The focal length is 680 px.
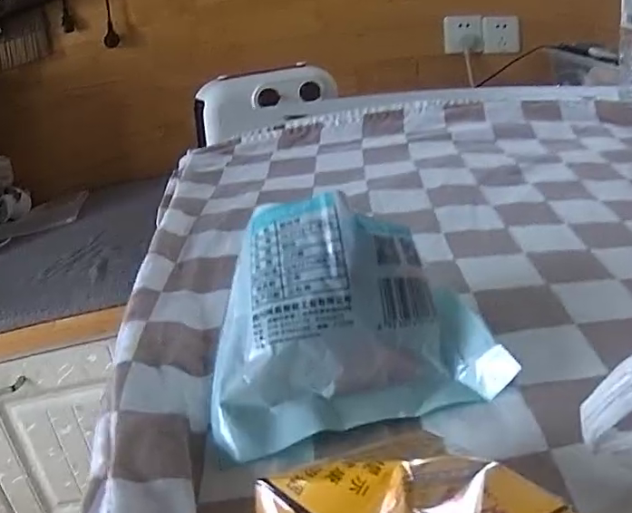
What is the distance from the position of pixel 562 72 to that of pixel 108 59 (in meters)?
0.991

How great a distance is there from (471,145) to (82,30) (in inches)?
43.68

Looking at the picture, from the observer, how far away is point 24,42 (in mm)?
1349

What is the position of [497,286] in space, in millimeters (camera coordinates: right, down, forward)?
(89, 14, 326)

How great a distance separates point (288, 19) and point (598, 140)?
991mm

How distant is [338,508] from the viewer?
0.524 ft

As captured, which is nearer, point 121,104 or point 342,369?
point 342,369

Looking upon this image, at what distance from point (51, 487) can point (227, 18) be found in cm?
100.2

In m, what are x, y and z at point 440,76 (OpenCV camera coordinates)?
(0.265, -0.419, 1.491)

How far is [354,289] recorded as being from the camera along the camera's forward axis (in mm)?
240

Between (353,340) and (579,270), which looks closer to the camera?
(353,340)

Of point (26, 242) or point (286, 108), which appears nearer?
point (286, 108)

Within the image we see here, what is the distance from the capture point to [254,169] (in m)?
0.575

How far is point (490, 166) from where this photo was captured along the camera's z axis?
51.5cm

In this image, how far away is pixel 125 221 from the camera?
124.8 cm

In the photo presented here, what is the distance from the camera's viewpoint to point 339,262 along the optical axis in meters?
0.241

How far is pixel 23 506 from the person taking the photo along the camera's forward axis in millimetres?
1111
